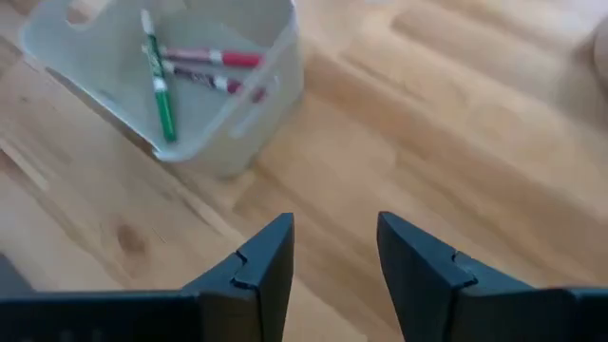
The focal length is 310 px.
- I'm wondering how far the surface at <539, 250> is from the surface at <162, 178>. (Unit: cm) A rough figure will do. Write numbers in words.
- Thirty centimetres.
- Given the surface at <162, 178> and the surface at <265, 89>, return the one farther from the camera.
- The surface at <162, 178>.
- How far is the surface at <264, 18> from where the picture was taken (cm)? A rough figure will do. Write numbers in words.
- Twenty-five centimetres.
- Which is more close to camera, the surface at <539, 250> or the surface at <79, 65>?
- The surface at <539, 250>.
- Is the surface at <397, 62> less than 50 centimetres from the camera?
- Yep.
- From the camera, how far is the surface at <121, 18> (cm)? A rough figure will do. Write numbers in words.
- Twenty-nine centimetres.
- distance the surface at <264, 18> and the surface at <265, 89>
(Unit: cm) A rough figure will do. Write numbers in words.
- Seven centimetres.
